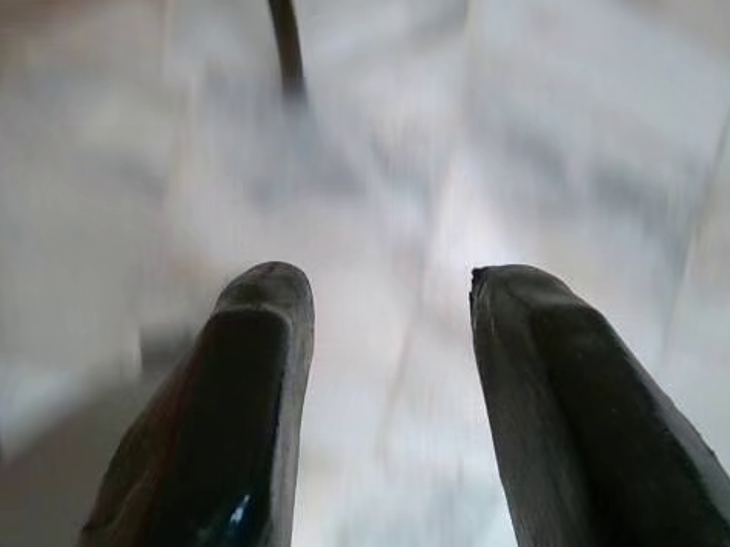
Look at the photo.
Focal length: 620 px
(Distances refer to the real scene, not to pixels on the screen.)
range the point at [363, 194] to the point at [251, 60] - 17.8 centimeters
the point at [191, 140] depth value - 62.5 centimeters
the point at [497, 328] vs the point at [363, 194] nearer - the point at [497, 328]
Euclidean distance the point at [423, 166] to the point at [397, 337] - 17.8 centimeters
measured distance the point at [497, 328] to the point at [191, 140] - 59.3 centimeters
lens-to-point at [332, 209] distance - 63.8 centimeters
